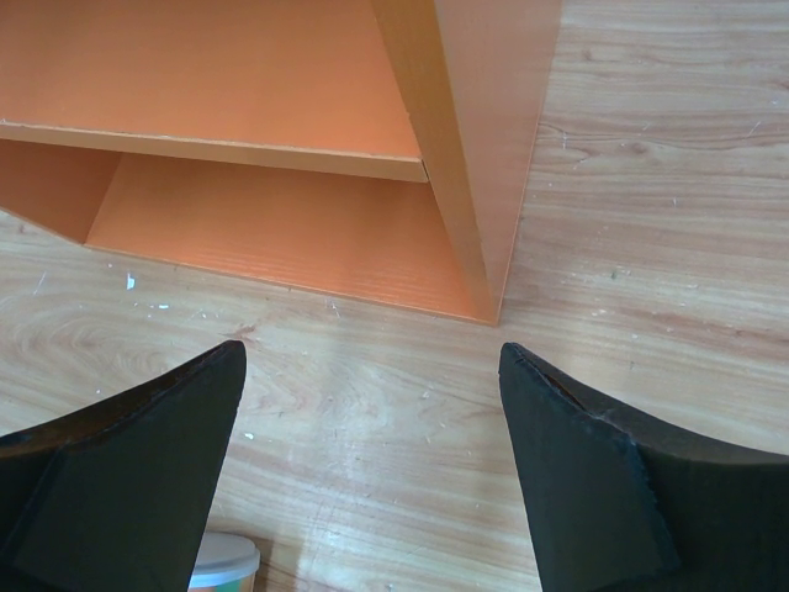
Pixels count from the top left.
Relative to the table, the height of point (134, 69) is 0.189 m.
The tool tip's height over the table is 0.155 m.
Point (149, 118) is 0.189 m above the table.
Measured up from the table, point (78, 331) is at 0.000 m.
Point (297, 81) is 0.189 m above the table.
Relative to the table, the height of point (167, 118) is 0.189 m.
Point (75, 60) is 0.189 m above the table.
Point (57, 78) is 0.189 m above the table.
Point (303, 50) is 0.189 m above the table.
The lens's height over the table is 0.297 m.
